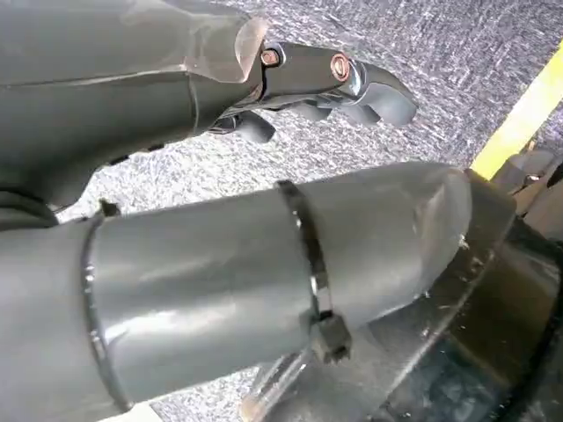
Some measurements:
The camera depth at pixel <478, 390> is 7.0cm.
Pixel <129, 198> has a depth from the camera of 93.3cm.
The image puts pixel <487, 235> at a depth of 8.2cm.
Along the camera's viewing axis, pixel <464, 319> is 7.3cm out.
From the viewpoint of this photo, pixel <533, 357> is 7.2cm away.
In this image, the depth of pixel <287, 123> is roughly 68.5cm.
